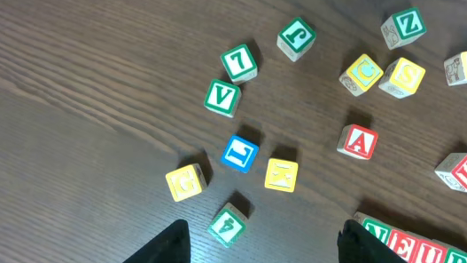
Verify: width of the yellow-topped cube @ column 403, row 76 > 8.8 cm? No.
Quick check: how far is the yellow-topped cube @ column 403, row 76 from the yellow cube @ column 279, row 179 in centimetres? ~16.8 cm
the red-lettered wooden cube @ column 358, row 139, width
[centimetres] About 3.6 cm, judging by the image.
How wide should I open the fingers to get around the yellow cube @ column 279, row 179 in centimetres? roughly 3.0 cm
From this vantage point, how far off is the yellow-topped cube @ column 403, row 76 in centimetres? The depth is 29.9 cm.
